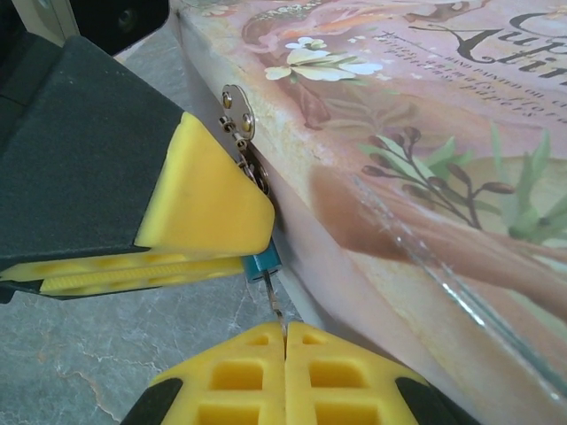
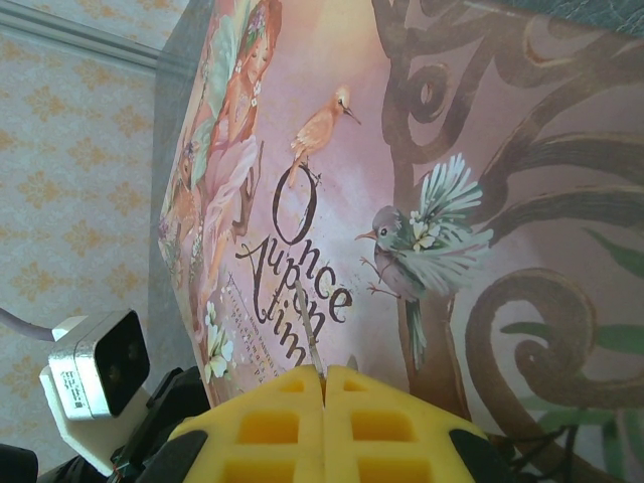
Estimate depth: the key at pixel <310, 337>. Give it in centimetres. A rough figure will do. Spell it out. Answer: twelve centimetres
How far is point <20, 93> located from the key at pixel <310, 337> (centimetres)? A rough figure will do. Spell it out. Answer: seventy-three centimetres
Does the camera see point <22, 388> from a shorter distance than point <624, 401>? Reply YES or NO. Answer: NO
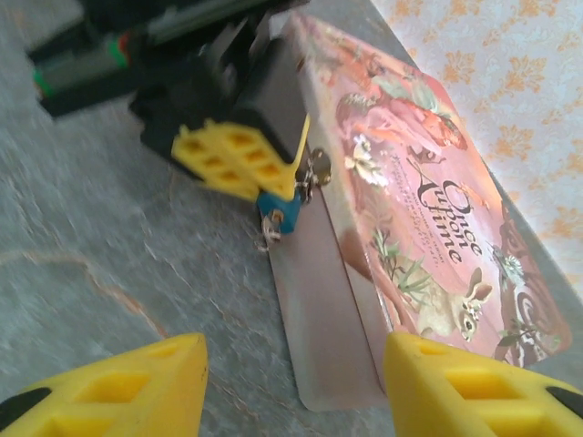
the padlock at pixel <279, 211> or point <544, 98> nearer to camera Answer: the padlock at pixel <279, 211>
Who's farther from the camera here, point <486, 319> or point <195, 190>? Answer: point <195, 190>
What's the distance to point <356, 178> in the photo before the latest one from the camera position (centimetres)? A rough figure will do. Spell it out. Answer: eleven centimetres
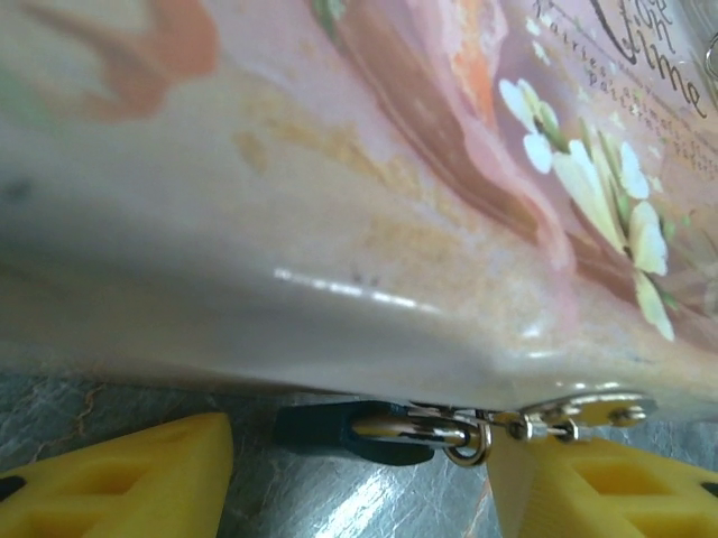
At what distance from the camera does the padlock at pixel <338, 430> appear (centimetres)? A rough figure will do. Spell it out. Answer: eight centimetres
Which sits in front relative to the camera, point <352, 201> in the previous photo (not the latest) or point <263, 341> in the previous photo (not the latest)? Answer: point <352, 201> in the previous photo (not the latest)
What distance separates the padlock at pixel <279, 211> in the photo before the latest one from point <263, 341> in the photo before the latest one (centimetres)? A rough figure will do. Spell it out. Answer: nine centimetres
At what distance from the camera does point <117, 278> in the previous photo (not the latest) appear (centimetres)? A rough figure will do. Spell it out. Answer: nineteen centimetres
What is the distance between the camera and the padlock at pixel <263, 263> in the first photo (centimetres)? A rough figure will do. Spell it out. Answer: ten centimetres
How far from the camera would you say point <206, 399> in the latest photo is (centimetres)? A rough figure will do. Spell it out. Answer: ten centimetres
